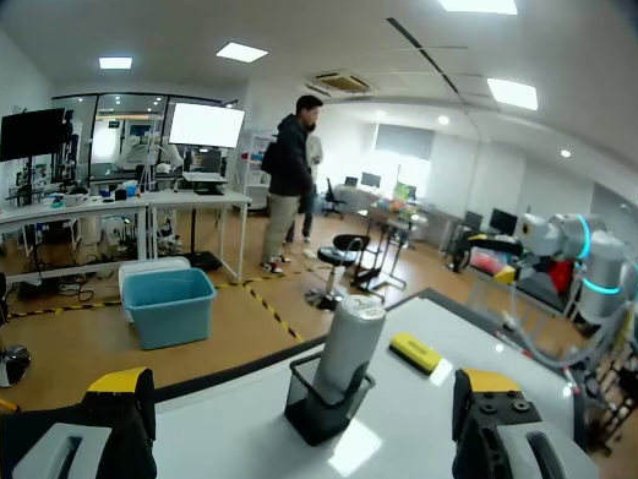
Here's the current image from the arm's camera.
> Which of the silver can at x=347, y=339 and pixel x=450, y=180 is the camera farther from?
Pixel x=450, y=180
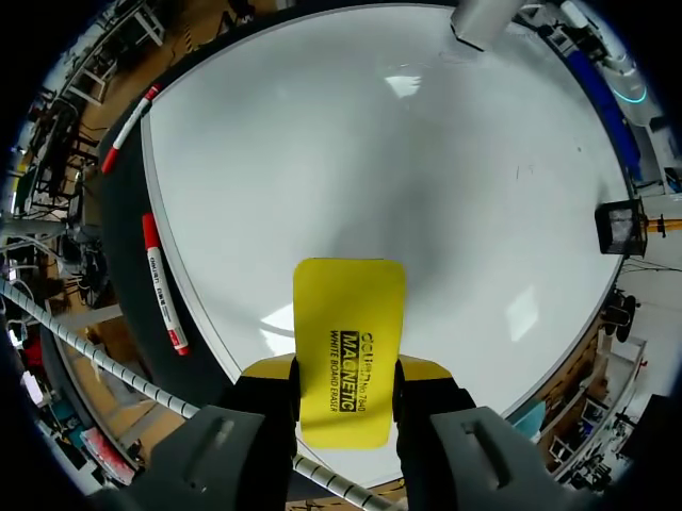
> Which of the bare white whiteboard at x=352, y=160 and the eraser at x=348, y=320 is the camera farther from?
The bare white whiteboard
